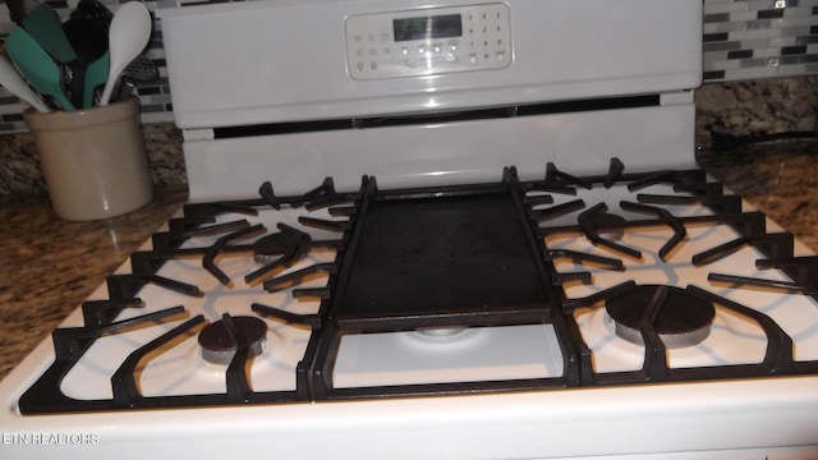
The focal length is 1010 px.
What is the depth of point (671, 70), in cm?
137.3
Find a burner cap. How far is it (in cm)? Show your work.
Position in the image: (669, 320)
Endpoints: (606, 309), (712, 321)
Apparent size = √((712 − 606)² + (321 − 309)²) = 107 px
Physical size ≈ 10.6 cm
Depth = focal length × physical size / apparent size = 1010 × 10.6 / 107 = 100.1 cm
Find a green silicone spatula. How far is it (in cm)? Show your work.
Position in the image: (36, 65)
Endpoints: (10, 33), (69, 109)
Apparent size = √((69 − 10)² + (109 − 33)²) = 96 px
Physical size ≈ 13.3 cm
Depth = focal length × physical size / apparent size = 1010 × 13.3 / 96 = 139.9 cm
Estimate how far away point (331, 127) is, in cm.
144.4
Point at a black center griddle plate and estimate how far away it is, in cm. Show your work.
Position in the image: (441, 263)
Endpoints: (352, 271), (536, 256)
Apparent size = √((536 − 352)² + (271 − 256)²) = 185 px
Physical size ≈ 21.0 cm
Depth = focal length × physical size / apparent size = 1010 × 21.0 / 185 = 114.6 cm
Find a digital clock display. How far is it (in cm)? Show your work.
Position in the image: (428, 27)
Endpoints: (395, 30), (462, 24)
Apparent size = √((462 − 395)² + (30 − 24)²) = 67 px
Physical size ≈ 8.9 cm
Depth = focal length × physical size / apparent size = 1010 × 8.9 / 67 = 134.2 cm
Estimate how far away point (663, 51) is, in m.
1.365
